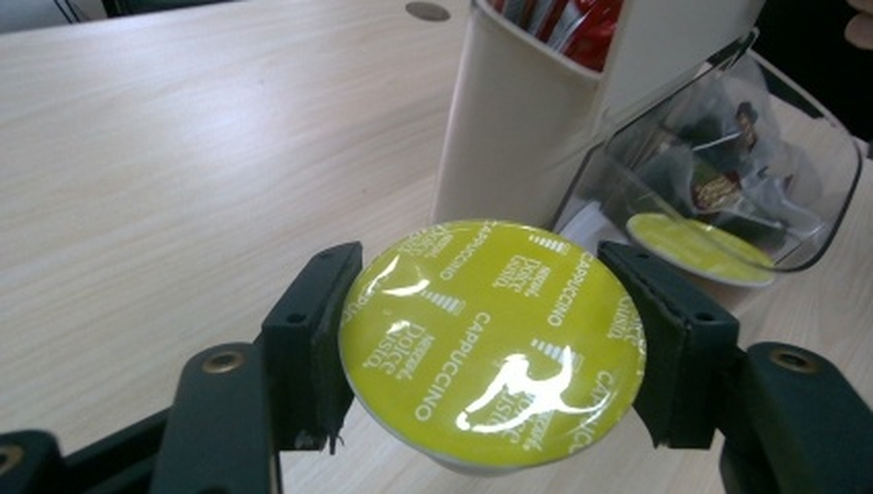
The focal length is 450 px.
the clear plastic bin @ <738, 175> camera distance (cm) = 20.7
